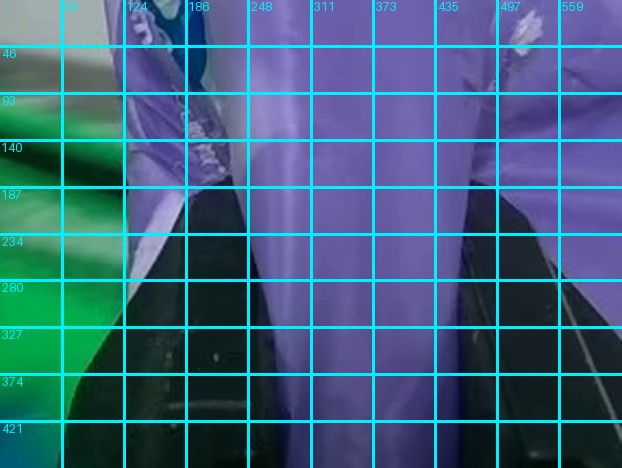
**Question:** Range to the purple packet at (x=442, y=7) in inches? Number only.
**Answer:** 2.8

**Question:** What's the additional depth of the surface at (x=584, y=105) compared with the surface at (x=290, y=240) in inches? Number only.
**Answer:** 1.8

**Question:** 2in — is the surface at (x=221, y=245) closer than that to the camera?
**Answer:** no

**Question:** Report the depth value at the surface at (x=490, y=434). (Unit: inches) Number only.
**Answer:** 2.5

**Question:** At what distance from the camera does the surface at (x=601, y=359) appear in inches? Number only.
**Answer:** 2.6

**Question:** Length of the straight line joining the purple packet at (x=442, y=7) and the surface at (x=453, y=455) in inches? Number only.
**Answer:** 1.4

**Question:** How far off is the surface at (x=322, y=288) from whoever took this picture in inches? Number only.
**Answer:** 2.6

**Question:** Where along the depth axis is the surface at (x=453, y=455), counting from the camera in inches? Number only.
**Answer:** 2.7

